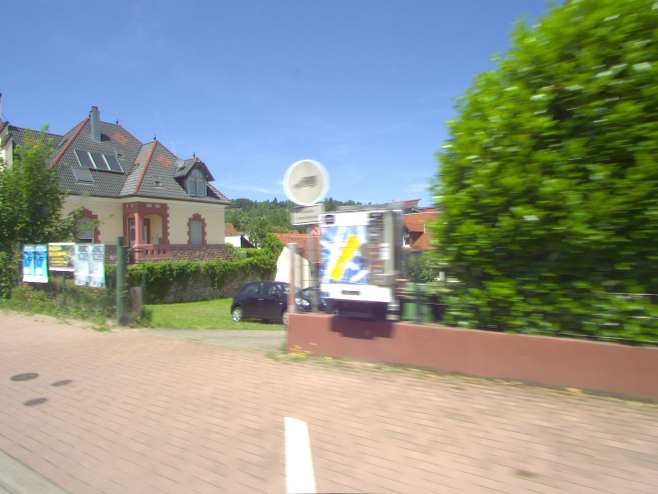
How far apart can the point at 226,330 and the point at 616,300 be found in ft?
23.6

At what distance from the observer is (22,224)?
11.8m

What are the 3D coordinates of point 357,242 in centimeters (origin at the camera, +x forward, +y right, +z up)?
(475, 34, 5)

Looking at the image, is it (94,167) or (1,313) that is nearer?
(1,313)

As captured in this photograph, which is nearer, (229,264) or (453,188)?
(453,188)

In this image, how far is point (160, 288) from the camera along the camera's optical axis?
27.0m

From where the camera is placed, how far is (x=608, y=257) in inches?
146

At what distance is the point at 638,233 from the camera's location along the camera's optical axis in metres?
3.59

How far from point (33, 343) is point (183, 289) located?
22.5 metres

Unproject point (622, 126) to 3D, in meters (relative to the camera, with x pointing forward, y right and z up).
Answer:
(3.65, 2.66, 1.05)

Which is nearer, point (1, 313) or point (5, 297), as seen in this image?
point (1, 313)

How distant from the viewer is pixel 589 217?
3.73 m

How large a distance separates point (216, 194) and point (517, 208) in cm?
3637

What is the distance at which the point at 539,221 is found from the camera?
3.88m

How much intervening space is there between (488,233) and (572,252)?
79 centimetres

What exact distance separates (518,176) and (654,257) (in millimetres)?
1382

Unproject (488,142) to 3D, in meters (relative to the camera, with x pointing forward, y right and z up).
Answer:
(4.23, 1.67, 1.05)

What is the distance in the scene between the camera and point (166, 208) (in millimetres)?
33649

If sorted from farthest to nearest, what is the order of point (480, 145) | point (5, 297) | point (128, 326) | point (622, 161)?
point (5, 297) > point (128, 326) > point (480, 145) > point (622, 161)

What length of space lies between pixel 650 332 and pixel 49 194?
14877mm

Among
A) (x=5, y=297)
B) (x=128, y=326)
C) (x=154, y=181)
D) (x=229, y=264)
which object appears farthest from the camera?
(x=154, y=181)

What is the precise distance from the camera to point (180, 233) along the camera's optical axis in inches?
1367

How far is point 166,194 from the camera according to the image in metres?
33.2
